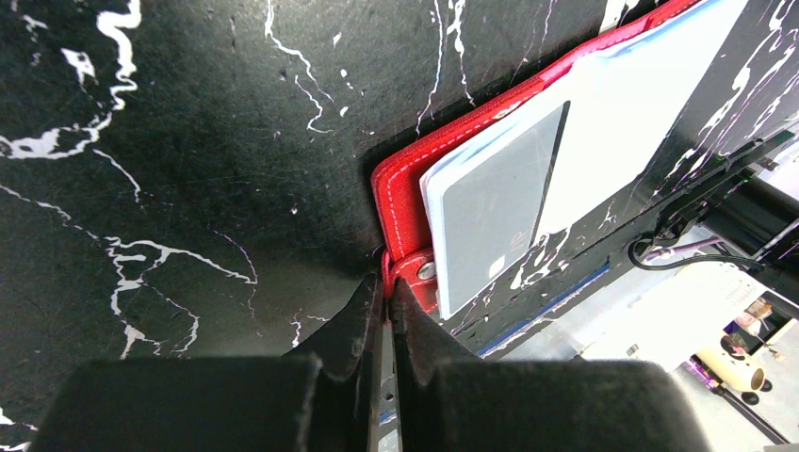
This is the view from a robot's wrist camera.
Relative to my fingertips, how far to the side is the card holder located at (x=398, y=173)?
Answer:
0.4 centimeters to the right
